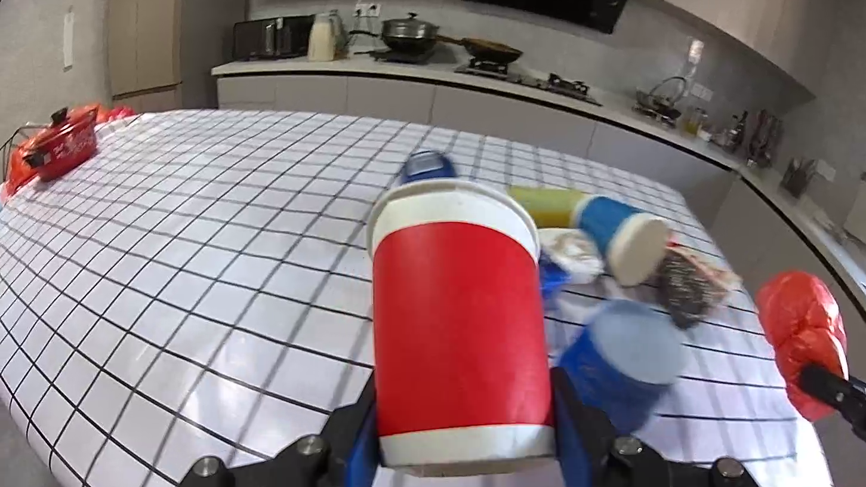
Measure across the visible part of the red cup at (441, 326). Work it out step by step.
Real size ≈ 4.6 cm
Edge pixels: (373, 331), (543, 321)
Size in pixels = √((543 - 373)² + (331 - 321)²) = 170 px
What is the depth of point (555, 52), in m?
1.732
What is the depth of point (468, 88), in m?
1.474
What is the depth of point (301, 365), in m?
0.201
